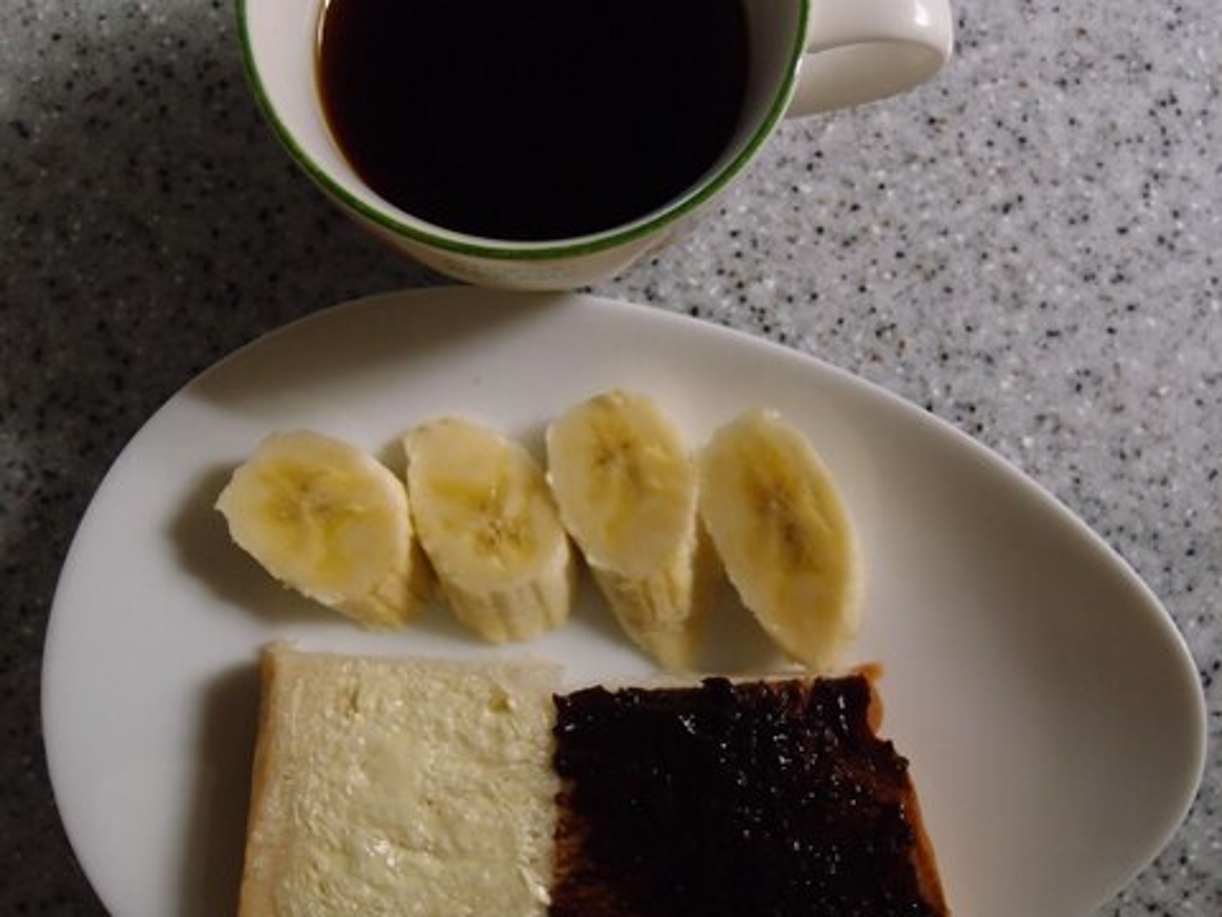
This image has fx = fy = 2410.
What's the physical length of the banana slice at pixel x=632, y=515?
48 mm
